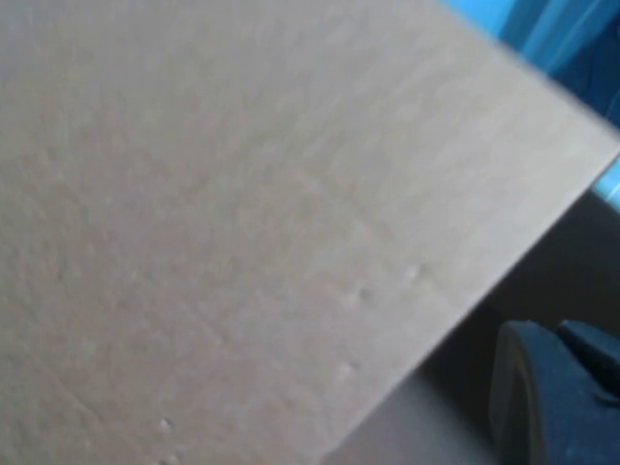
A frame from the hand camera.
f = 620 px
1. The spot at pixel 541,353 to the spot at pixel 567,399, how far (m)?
0.015 metres
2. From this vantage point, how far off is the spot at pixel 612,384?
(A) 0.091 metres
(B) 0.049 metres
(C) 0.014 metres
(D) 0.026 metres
A
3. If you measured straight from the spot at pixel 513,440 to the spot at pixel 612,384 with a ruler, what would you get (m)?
0.021 metres
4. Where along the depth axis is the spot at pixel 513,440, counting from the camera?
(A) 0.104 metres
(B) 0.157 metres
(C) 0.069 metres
A
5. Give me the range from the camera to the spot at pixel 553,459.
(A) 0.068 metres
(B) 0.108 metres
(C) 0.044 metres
A
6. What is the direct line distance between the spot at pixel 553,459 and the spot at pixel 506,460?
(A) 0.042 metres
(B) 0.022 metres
A
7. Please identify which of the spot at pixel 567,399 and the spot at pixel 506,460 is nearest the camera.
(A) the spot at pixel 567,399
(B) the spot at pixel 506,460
A
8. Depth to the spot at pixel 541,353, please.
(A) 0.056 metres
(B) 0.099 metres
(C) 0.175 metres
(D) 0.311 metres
B
